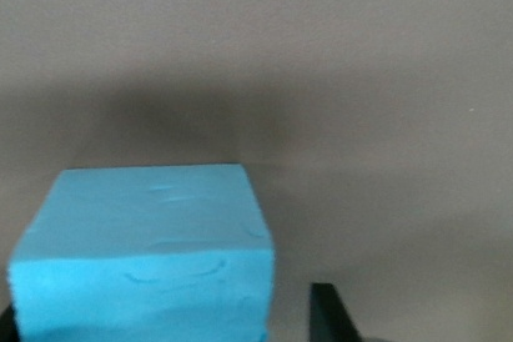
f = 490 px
Where's the block at (142, 297) relative to you, gripper frame, all three ways? Roughly is fine. -> 1cm left; 3cm up; 5cm back
